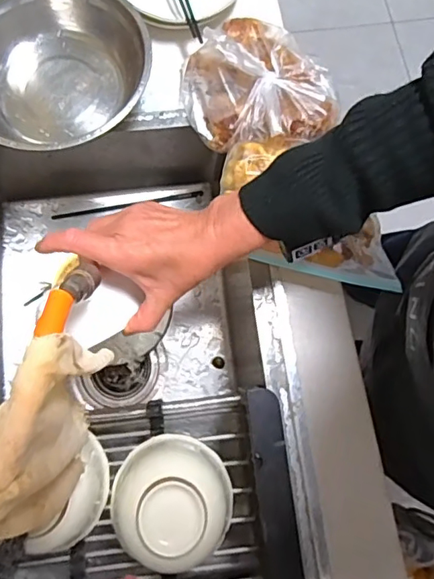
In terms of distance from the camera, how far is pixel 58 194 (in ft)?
2.61

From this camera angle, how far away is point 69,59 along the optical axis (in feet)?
2.05

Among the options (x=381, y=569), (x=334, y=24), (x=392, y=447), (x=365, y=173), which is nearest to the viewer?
(x=365, y=173)

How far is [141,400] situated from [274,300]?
26.6 cm

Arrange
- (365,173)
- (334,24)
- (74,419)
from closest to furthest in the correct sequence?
(365,173) < (74,419) < (334,24)

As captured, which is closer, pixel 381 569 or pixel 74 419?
pixel 74 419

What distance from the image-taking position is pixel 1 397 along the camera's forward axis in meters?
0.74

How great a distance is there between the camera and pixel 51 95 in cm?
61.3

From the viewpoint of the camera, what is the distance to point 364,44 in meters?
1.51

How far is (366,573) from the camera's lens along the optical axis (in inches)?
22.46

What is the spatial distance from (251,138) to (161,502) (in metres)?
0.39

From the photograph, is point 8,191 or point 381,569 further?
point 8,191

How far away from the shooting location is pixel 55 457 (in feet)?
1.27

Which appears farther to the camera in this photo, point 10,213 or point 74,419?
point 10,213

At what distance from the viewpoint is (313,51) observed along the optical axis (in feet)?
4.85

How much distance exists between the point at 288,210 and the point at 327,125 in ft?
0.86

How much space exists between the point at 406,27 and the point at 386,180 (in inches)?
58.08

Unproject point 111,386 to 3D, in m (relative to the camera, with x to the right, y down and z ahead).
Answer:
(-0.154, 0.130, 0.776)

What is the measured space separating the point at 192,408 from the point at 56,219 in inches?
14.04

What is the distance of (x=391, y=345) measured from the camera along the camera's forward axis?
2.149 ft

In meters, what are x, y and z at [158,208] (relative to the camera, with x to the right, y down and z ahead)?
(-0.050, -0.071, 0.428)

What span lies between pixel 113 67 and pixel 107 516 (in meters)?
0.53

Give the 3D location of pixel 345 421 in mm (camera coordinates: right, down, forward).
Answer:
(136, 134, 600)
